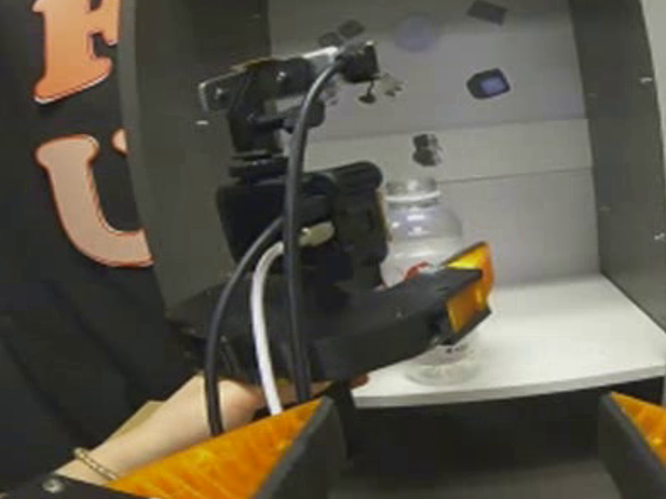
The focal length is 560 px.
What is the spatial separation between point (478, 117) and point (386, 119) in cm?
12.0

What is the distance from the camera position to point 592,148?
0.627 m

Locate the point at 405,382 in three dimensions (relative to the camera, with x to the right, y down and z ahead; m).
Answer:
(0.059, 0.133, 0.461)

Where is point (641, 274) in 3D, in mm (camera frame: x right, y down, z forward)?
(308, 34, 484)

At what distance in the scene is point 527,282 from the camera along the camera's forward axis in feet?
2.192

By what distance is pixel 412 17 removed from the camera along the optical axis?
2.141ft

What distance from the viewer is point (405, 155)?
68.5 cm

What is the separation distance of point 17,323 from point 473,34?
1.165 meters

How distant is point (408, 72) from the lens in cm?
66.6

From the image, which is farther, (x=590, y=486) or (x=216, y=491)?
(x=590, y=486)

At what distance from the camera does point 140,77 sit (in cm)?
38.5

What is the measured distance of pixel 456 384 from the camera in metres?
0.446

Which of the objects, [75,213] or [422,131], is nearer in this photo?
[422,131]

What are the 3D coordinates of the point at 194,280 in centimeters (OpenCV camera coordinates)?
(-11.9, 3.1, 45.2)

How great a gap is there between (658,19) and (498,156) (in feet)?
1.213

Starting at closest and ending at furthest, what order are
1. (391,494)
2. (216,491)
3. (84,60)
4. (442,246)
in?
(216,491), (442,246), (391,494), (84,60)

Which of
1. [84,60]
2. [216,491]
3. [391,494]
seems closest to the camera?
[216,491]

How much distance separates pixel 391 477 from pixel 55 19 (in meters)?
1.124

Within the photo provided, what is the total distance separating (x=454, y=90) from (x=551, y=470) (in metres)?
0.552

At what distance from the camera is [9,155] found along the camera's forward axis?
1020 millimetres

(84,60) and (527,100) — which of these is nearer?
(527,100)

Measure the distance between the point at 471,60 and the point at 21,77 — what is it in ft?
3.075

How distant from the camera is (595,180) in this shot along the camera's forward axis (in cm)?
63.2
